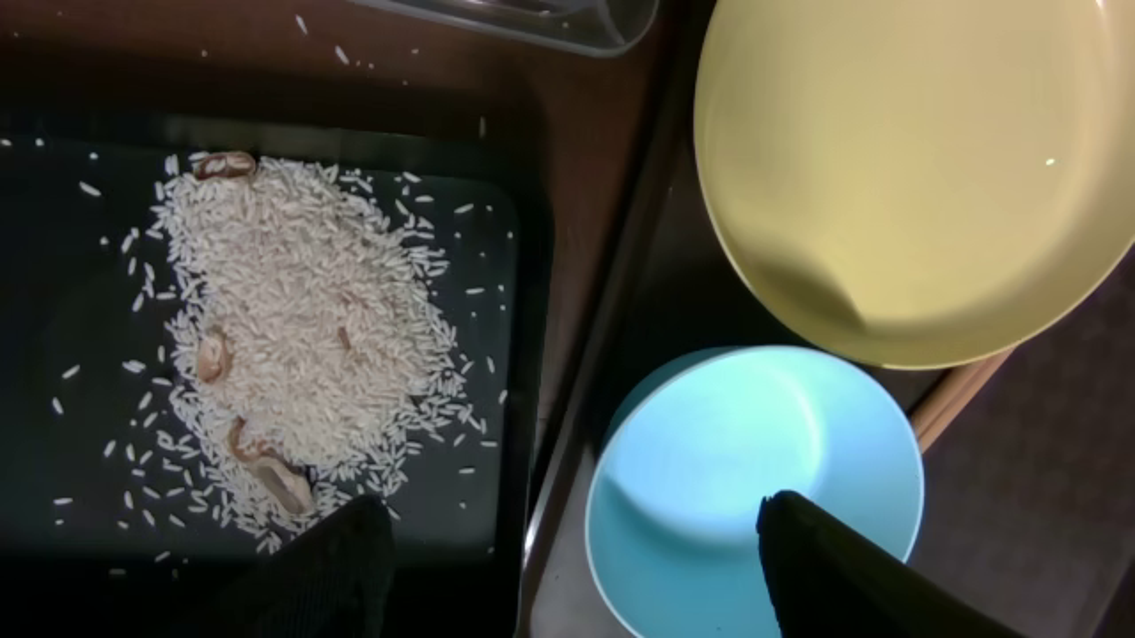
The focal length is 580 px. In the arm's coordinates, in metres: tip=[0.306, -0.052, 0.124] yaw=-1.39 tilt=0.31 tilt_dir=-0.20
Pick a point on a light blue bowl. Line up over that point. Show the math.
Light blue bowl: at (754, 422)
Going straight down, the gripper lands at: (530, 352)
Offset right in the image ~ 0.092 m
Offset up in the image ~ -0.031 m
Image right, in the arm's axes = (cos(yaw), sin(yaw)) = (cos(-1.39), sin(-1.39)) = (0.180, -0.984)
Image up, in the arm's axes = (-sin(yaw), cos(yaw)) = (0.984, 0.180)
Move = offset right * image right + offset up * image up = 0.092 * (0.180, -0.984) + (-0.031) * (0.984, 0.180) = (-0.014, -0.096) m
Goal = tip + move = (0.306, -0.052) + (-0.014, -0.096) = (0.292, -0.148) m
Length of the move = sqrt((-0.014)**2 + (-0.096)**2) = 0.097 m
Lined up to begin with (within 0.02 m)? 0.097 >= 0.02, so no
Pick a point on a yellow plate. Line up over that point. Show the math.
Yellow plate: at (915, 124)
Going straight down, the gripper lands at: (530, 352)
Offset right in the image ~ 0.148 m
Offset up in the image ~ 0.088 m
Image right, in the arm's axes = (cos(yaw), sin(yaw)) = (cos(-1.39), sin(-1.39)) = (0.180, -0.984)
Image up, in the arm's axes = (-sin(yaw), cos(yaw)) = (0.984, 0.180)
Move = offset right * image right + offset up * image up = 0.148 * (0.180, -0.984) + 0.088 * (0.984, 0.180) = (0.113, -0.130) m
Goal = tip + move = (0.306, -0.052) + (0.113, -0.130) = (0.419, -0.182) m
Length of the move = sqrt(0.113**2 + (-0.130)**2) = 0.172 m
Lined up to begin with (within 0.02 m)? 0.172 >= 0.02, so no
